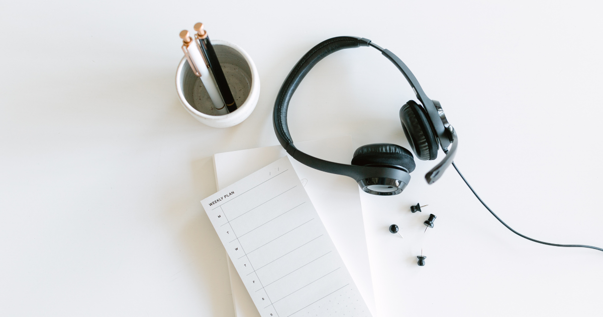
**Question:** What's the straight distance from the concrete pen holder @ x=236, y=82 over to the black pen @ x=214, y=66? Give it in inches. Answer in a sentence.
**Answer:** The segment joining the concrete pen holder @ x=236, y=82 and the black pen @ x=214, y=66 has a length of 2.7 in.

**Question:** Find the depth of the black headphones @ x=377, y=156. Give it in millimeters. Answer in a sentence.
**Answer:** The black headphones @ x=377, y=156 has a depth from the camera of 417 mm.

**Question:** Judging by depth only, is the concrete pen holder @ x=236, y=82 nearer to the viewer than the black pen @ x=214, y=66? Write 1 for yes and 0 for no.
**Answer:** 0

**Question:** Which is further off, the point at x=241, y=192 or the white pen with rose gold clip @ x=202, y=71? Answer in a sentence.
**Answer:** Of the point at x=241, y=192 and the white pen with rose gold clip @ x=202, y=71, the one farther from the camera is the point at x=241, y=192.

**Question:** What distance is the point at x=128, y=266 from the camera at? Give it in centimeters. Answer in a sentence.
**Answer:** The point at x=128, y=266 lies at roughly 45.9 cm from the camera.

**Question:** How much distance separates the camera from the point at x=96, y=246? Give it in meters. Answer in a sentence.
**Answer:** The point at x=96, y=246 sits 0.461 m from the camera.

